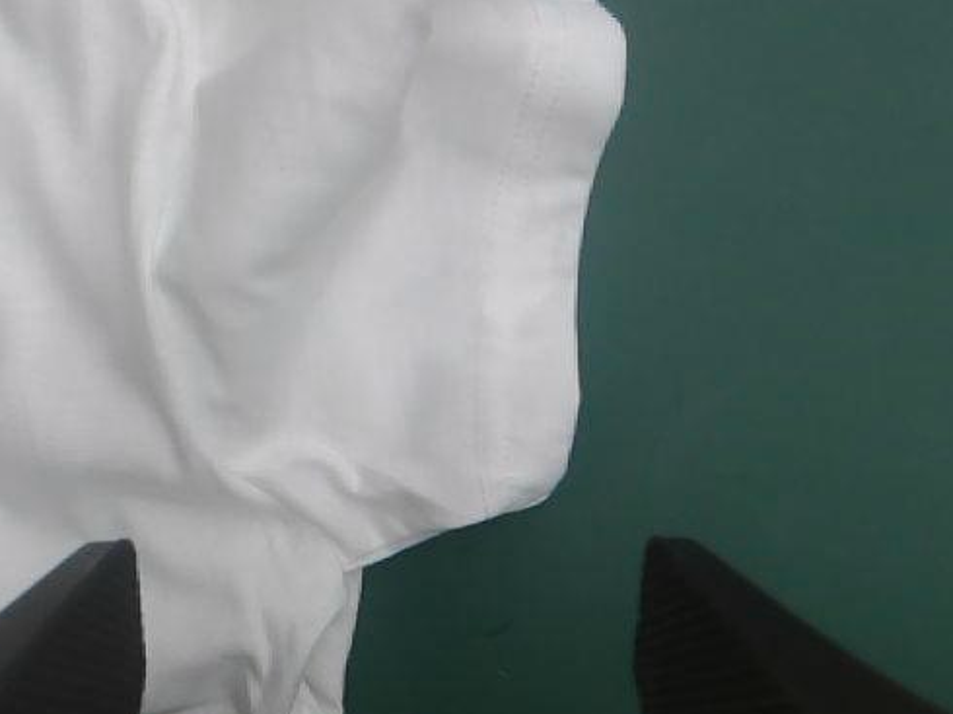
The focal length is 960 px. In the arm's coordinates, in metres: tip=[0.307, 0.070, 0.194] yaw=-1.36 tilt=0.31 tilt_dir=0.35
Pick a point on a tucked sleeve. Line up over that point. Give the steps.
Tucked sleeve: at (512, 265)
Spot straight below the gripper: (395, 465)
Error right in the picture ≈ 0.027 m
Error up in the picture ≈ 0.048 m
Picture right, in the arm's axes = (cos(yaw), sin(yaw)) = (cos(-1.36), sin(-1.36)) = (0.209, -0.978)
Picture up, in the arm's axes = (-sin(yaw), cos(yaw)) = (0.978, 0.209)
Move = error right × picture right + error up × picture up = 0.027 × (0.209, -0.978) + 0.048 × (0.978, 0.209) = (0.053, -0.016) m
Target = tip + move = (0.307, 0.070) + (0.053, -0.016) = (0.360, 0.054) m
Length of the move = √(0.053² + (-0.016)²) = 0.055 m
Lined up already (within 0.02 m)? 0.055 ≥ 0.02, so no
